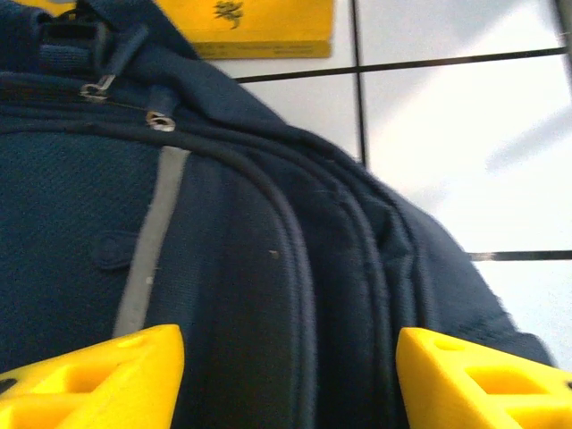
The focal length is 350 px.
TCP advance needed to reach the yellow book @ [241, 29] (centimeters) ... 14
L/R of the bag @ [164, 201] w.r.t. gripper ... left
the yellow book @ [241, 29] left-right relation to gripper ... left
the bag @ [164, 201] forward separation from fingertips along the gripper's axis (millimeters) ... 36
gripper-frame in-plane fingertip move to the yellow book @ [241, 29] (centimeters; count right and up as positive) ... [-2, 8]
